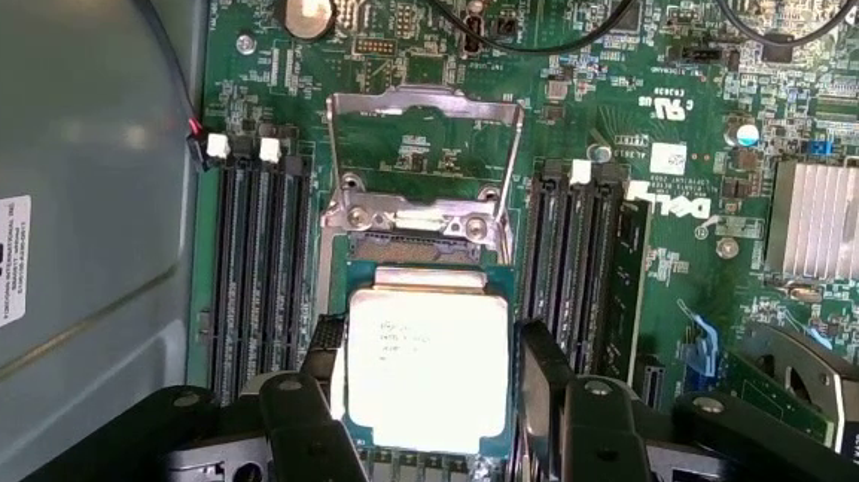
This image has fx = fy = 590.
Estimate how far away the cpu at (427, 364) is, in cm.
14.3
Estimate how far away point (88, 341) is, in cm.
17.3
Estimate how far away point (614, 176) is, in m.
0.209
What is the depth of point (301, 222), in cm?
23.1
